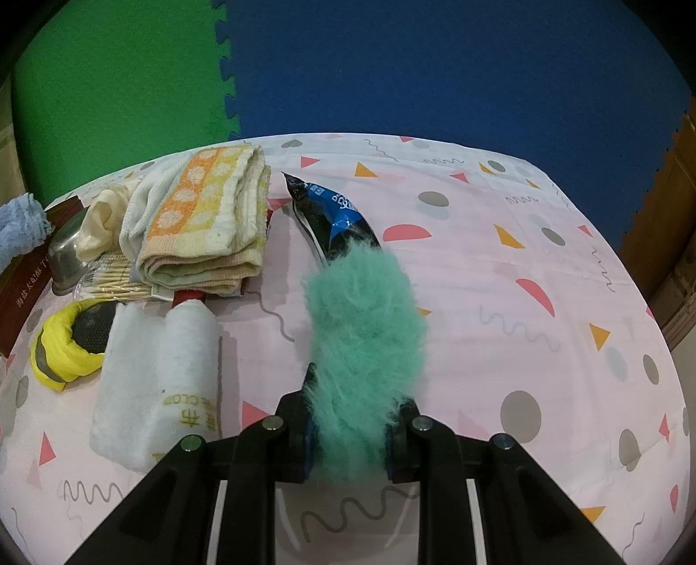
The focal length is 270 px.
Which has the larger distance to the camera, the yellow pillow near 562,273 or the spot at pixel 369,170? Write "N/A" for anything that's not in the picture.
N/A
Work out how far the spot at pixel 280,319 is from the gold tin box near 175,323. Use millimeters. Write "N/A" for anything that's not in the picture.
N/A
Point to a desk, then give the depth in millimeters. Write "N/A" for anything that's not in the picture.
546,347, 133 millimetres
